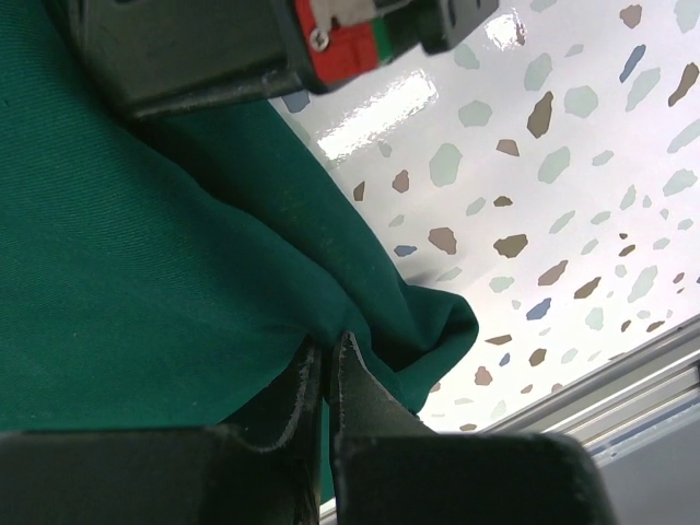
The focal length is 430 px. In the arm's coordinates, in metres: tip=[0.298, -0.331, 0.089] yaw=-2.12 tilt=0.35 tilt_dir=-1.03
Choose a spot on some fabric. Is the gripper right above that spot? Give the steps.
Fabric: pixel (173, 261)
Going straight down, the gripper lands at: (331, 324)
Gap right in the picture ≈ -0.048 m
Gap up in the picture ≈ 0.030 m
Picture right, in the arm's axes = (cos(yaw), sin(yaw)) = (cos(-2.12), sin(-2.12)) = (-0.522, -0.853)
Picture up, in the arm's axes = (-sin(yaw), cos(yaw)) = (0.853, -0.522)
Move = gap right * picture right + gap up * picture up = -0.048 * (-0.522, -0.853) + 0.030 * (0.853, -0.522) = (0.051, 0.025) m
Target = tip + move = (0.298, -0.331) + (0.051, 0.025) = (0.349, -0.306) m
Length of the move = sqrt(0.051^2 + 0.025^2) = 0.057 m
Lined up (within 0.02 m)? 0.057 >= 0.02, so no
